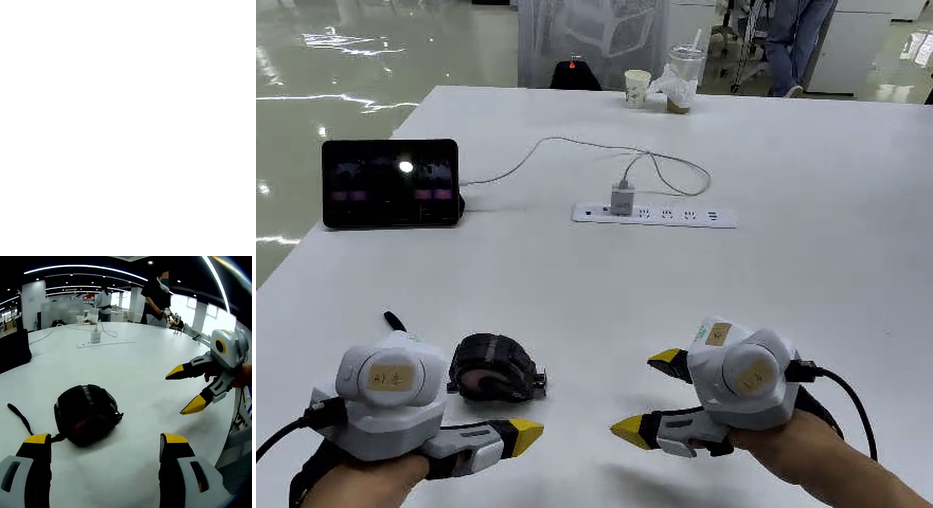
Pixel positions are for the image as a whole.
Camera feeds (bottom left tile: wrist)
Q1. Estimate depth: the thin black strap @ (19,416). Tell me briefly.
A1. Relative to the camera, the thin black strap @ (19,416) sits at a depth of 0.143 meters.

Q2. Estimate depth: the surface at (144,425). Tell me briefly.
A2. Relative to the camera, the surface at (144,425) sits at a depth of 0.207 meters.

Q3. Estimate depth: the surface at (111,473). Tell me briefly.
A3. Relative to the camera, the surface at (111,473) sits at a depth of 0.126 meters.

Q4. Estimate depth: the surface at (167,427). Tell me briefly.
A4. Relative to the camera, the surface at (167,427) sits at a depth of 0.211 meters.

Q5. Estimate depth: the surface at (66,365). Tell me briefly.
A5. Relative to the camera, the surface at (66,365) sits at a depth of 0.318 meters.

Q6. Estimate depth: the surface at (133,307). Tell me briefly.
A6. Relative to the camera, the surface at (133,307) sits at a depth of 5.079 meters.

